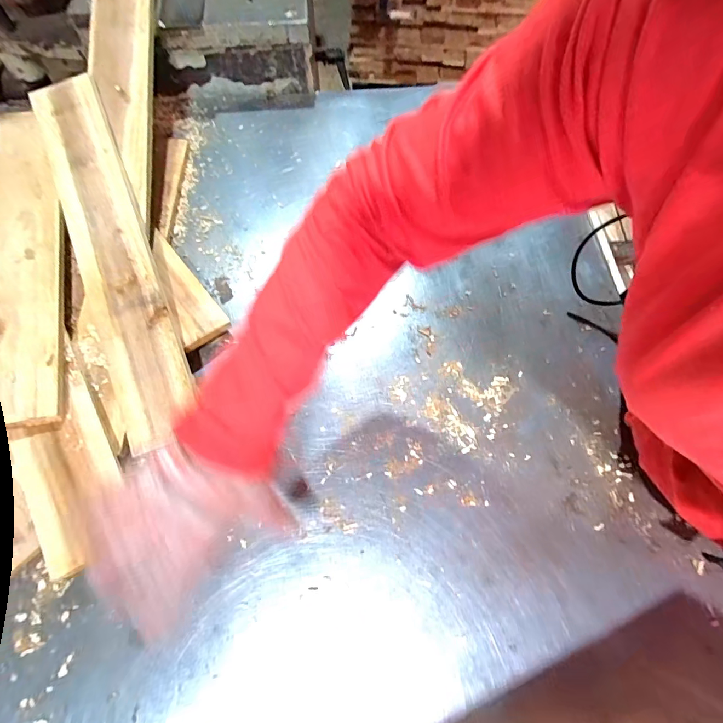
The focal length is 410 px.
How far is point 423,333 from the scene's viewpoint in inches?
20.20

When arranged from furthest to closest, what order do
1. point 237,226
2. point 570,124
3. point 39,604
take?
point 237,226, point 39,604, point 570,124

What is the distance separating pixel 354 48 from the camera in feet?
4.94

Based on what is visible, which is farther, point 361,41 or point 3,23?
point 361,41

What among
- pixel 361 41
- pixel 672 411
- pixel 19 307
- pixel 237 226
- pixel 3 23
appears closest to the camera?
pixel 672 411

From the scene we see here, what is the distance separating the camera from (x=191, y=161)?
631mm

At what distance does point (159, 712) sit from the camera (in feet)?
1.18

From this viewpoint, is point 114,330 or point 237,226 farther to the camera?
point 237,226

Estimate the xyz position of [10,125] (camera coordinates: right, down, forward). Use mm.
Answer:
(-488, -328, 574)

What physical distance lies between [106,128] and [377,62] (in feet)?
4.53

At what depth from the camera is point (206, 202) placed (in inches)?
23.74

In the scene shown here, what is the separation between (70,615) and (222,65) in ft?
2.54

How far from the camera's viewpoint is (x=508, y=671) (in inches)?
14.83

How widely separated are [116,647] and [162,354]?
27.7 centimetres

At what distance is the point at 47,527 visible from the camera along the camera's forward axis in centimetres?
37.6

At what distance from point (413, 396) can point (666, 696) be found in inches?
13.94

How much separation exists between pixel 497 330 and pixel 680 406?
12.40 inches

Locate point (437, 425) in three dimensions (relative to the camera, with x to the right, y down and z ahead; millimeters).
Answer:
(86, 73, 467)

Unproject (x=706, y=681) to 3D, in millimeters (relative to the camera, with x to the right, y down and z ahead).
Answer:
(311, 288, 373)

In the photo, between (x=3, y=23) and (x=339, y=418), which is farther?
(x=3, y=23)

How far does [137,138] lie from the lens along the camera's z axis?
53.4cm

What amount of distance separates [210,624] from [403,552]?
0.631ft

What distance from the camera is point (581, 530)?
0.42 meters
